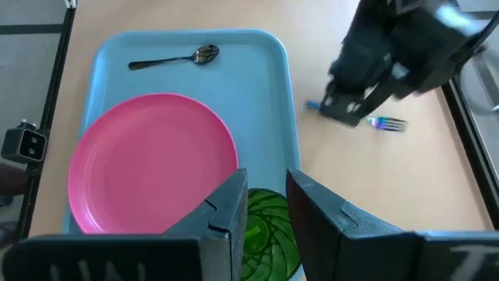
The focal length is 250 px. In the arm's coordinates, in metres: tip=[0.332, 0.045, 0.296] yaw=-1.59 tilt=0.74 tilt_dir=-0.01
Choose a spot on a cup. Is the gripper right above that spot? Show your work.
Cup: pixel (268, 229)
Where the gripper would land: (257, 224)
Error right in the picture ≈ 0.017 m
Error up in the picture ≈ -0.008 m
Picture right, in the arm's axes = (cos(yaw), sin(yaw)) = (cos(-1.59), sin(-1.59)) = (-0.019, -1.000)
Picture up, in the arm's axes = (-sin(yaw), cos(yaw)) = (1.000, -0.019)
Move = error right * picture right + error up * picture up = 0.017 * (-0.019, -1.000) + (-0.008) * (1.000, -0.019) = (-0.008, -0.017) m
Goal = tip + move = (0.332, 0.045) + (-0.008, -0.017) = (0.324, 0.028) m
Length of the move = sqrt((-0.008)^2 + (-0.017)^2) = 0.019 m
Lined up (within 0.02 m)? 0.019 < 0.02, so yes
